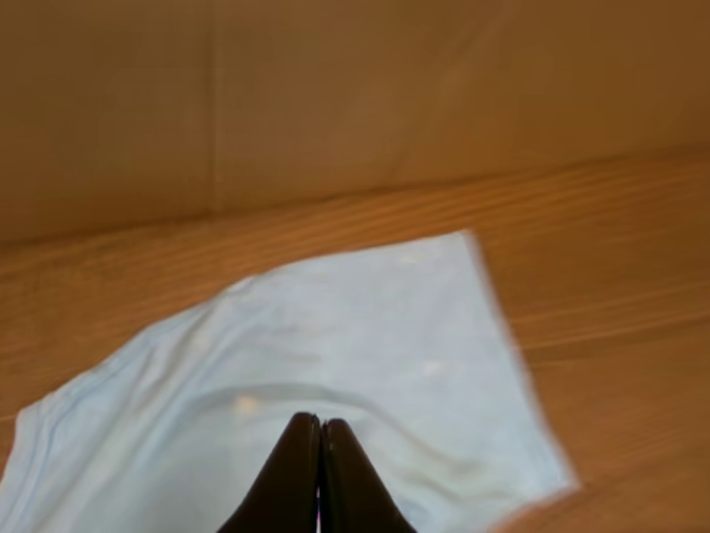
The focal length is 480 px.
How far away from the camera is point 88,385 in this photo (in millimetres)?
292

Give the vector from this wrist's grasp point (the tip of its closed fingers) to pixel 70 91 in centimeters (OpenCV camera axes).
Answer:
(-13.1, -12.0, 12.9)

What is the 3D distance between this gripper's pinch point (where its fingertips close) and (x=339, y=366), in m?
0.244

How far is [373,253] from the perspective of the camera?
15.12 inches

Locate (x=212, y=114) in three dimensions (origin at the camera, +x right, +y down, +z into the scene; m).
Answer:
(-0.082, -0.087, 0.270)

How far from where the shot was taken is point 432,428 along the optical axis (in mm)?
332

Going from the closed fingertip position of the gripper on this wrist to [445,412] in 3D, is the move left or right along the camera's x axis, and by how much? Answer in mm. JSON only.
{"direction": "right", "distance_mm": 70}

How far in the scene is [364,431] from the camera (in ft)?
1.049

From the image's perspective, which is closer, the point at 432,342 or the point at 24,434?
the point at 24,434

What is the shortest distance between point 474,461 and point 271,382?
147 millimetres

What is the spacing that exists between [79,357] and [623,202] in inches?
18.99

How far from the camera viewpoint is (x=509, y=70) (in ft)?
1.046

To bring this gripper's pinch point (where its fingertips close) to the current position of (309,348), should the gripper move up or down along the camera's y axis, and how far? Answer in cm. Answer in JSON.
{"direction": "down", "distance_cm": 2.4}

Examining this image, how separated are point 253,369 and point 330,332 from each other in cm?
6.1

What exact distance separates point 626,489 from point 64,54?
43.3 centimetres

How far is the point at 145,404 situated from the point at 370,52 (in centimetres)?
25.1

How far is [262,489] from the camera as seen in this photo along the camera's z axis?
0.063 m

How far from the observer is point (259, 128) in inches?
11.51

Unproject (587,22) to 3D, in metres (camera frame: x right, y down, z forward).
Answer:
(0.141, -0.148, 0.299)

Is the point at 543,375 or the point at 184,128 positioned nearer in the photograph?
the point at 184,128

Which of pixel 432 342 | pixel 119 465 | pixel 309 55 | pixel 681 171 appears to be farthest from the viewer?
pixel 681 171

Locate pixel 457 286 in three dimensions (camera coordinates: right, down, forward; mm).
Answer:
(81, 16, 389)

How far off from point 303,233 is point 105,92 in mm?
179

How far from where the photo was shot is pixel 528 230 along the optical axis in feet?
1.415

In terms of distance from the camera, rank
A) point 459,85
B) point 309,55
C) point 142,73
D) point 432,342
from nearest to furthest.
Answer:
1. point 142,73
2. point 309,55
3. point 459,85
4. point 432,342

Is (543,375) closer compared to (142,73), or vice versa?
(142,73)

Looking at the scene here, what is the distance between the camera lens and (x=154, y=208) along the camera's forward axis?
1.089 ft
